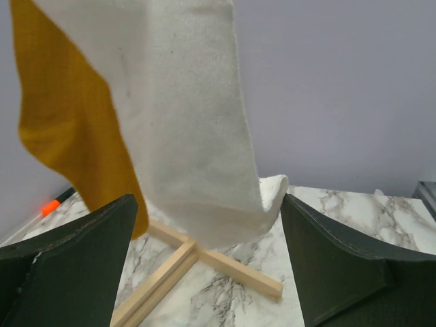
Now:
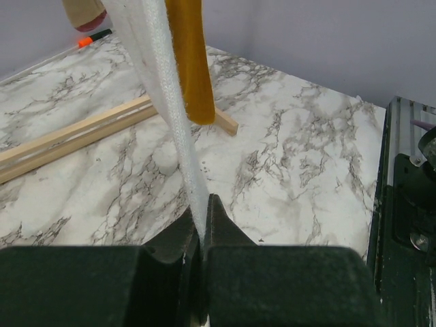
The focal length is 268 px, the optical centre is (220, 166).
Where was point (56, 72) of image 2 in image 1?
hidden
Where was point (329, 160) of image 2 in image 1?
hidden
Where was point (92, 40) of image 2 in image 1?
[60, 202]
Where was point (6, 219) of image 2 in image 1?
out of view
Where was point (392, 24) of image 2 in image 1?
[392, 116]
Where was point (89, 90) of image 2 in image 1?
hidden
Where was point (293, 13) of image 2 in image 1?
[284, 125]
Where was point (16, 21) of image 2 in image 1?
out of view
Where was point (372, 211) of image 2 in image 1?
out of view
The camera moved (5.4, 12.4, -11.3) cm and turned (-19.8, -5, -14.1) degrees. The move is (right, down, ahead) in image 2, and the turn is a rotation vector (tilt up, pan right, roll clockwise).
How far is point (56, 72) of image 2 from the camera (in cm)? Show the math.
Same point in image 1: hidden, so can't triangulate
Depth ≈ 56.2 cm
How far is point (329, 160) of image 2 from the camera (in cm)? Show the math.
Same point in image 1: hidden, so can't triangulate
Depth ≈ 48.1 cm
